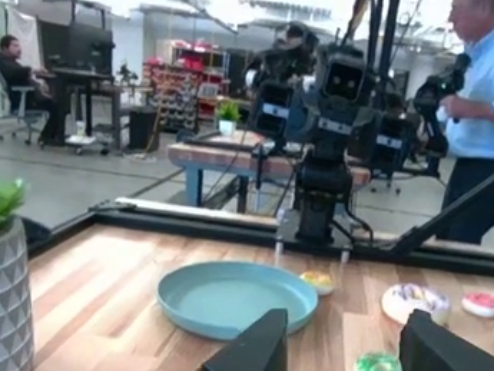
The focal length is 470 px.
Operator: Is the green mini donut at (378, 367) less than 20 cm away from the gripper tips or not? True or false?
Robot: False
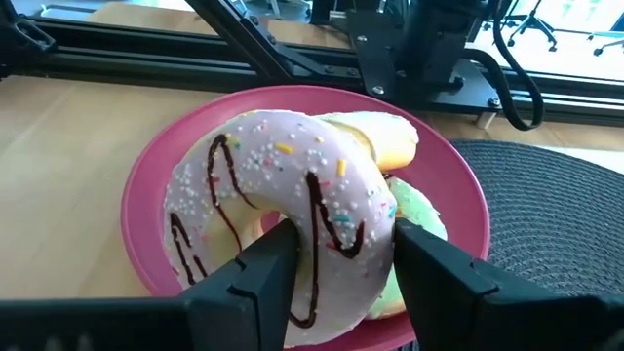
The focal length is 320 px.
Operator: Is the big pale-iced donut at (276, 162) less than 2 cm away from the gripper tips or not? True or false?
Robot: False
